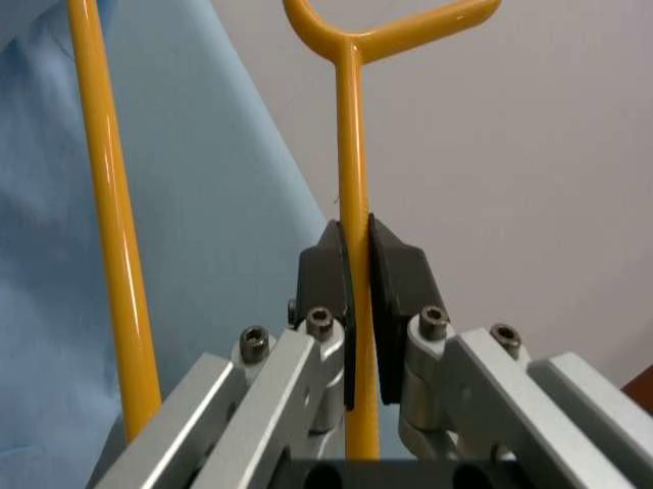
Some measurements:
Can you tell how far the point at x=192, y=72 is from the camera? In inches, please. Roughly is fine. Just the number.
25
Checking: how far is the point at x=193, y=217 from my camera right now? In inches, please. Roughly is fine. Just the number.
24
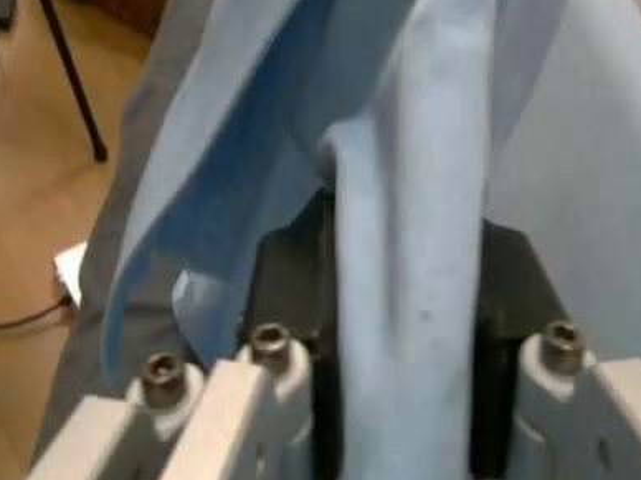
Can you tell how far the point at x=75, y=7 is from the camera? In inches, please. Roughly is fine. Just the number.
59
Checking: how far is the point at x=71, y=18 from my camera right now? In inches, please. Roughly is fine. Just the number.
58
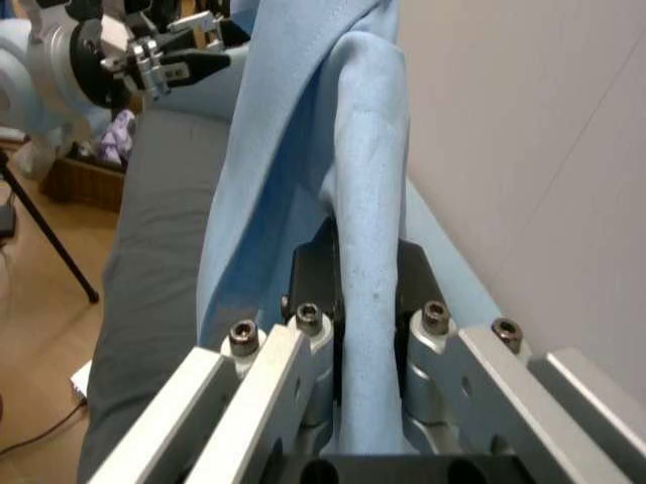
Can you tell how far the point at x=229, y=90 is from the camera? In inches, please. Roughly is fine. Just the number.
53
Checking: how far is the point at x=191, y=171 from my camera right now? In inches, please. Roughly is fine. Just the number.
45
